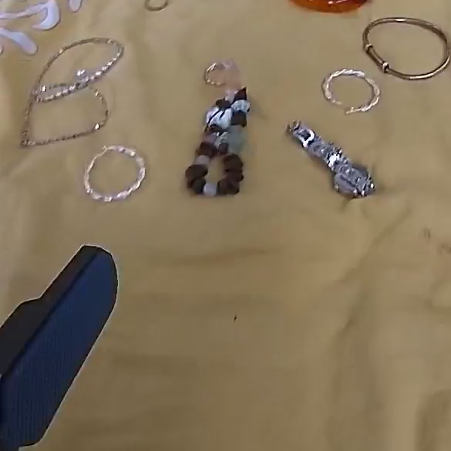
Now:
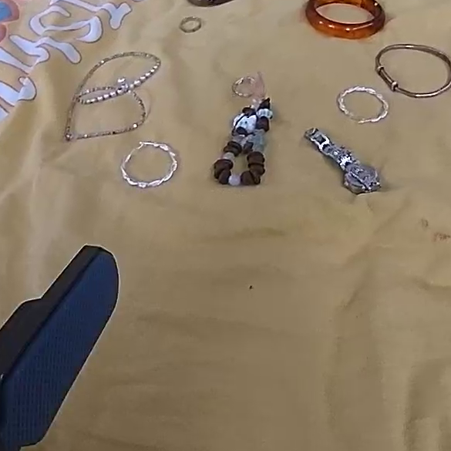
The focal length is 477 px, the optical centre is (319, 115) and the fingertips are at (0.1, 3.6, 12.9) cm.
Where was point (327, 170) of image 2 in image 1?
[314, 172]
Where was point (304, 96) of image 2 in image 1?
[285, 83]
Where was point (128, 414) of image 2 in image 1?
out of view
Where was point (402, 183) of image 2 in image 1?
[400, 185]
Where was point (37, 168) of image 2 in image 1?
out of view
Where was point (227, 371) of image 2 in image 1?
[214, 417]
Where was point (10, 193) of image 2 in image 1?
out of view
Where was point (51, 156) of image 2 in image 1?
[8, 167]
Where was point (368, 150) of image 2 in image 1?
[360, 146]
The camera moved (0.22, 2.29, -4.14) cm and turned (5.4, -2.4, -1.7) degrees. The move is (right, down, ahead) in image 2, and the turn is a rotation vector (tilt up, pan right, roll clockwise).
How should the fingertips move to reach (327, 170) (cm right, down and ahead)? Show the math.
Match in image 1: (314, 172)
Lens distortion: small
Corrected for the turn = (314, 172) rotated by (-5.4, 2.4, 1.7) degrees = (332, 218)
Shift in y = 218 − 170 = 48 px
Pixels from centre = 218 − 115 = 103 px
Depth = (focal length × move down − pixels from centre × move ahead) / shift = (477 × 2.29 − 103 × (-4.14)) / 48 = (1092.33 − (-426.42)) / 48 = 1518.75 / 48 = 31.6 cm
Right of the camera = (x − centre x) × depth / focal length = (327 − 319) × 31.6 / 477 = 0.5 cm
Down from the camera = (y − centre y) × depth / focal length = (170 − 115) × 31.6 / 477 = 3.6 cm
Offset = (right, down, depth) − fingertips = (0.5, 3.6, 31.6) − (0.1, 3.6, 12.9) = (0.4, 0.0, 18.7) cm
Between the fingers? no
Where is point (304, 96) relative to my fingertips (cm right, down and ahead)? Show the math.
Match in image 1: (285, 83)
Lens distortion: small
Corrected for the turn = (285, 83) rotated by (-5.4, 2.4, 1.7) degrees = (305, 127)
Shift in y = 127 − 96 = 31 px
Pixels from centre = 127 − 115 = 12 px
Depth = (focal length × move down − pixels from centre × move ahead) / shift = (477 × 2.29 − 12 × (-4.14)) / 31 = (1092.33 − (-49.68)) / 31 = 1142.01 / 31 = 36.8 cm
Right of the camera = (x − centre x) × depth / focal length = (304 − 319) × 36.8 / 477 = -1.2 cm
Down from the camera = (y − centre y) × depth / focal length = (96 − 115) × 36.8 / 477 = -1.5 cm
Offset = (right, down, depth) − fingertips = (-1.2, -1.5, 36.8) − (0.1, 3.6, 12.9) = (-1.3, -5.1, 23.9) cm
Between the fingers? no
